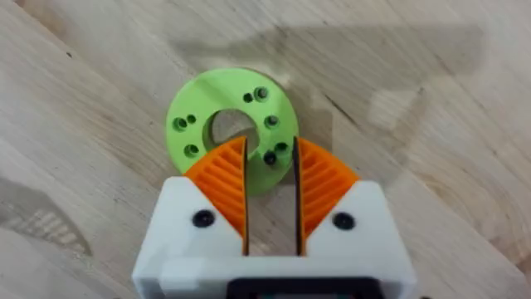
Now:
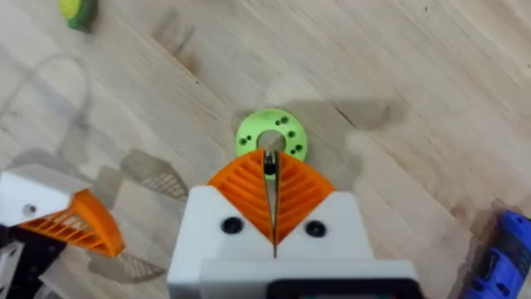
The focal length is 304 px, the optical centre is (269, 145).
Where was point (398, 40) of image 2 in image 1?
out of view
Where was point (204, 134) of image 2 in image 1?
[95, 145]
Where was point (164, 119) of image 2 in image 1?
[25, 121]
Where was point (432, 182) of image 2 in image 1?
[491, 217]
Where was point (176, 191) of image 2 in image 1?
[64, 236]
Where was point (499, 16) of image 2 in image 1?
out of view
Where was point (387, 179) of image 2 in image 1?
[413, 214]
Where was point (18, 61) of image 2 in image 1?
out of view
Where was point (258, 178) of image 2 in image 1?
moved
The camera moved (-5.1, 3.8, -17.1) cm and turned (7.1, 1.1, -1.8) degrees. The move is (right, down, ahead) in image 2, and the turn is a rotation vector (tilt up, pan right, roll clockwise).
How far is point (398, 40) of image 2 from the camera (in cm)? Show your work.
In image 1: out of view, so can't triangulate
Depth ~ 37.6 cm
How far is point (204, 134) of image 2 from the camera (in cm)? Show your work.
In image 1: (95, 145)
Lens distortion: small
Corrected for the turn = (95, 145) rotated by (-7.1, -1.1, 1.8) degrees = (85, 177)
Parallax in x = 85 - 204 = -119 px
Pixels from centre = 85 - 269 = -184 px
Depth = (focal length * move right - pixels from centre * move ahead) / parallax = (304 * (-5.1) - (-184) * (-17.1)) / (-119) = (-1550.4 - 3146.4) / (-119) = -4696.8 / (-119) = 39.5 cm
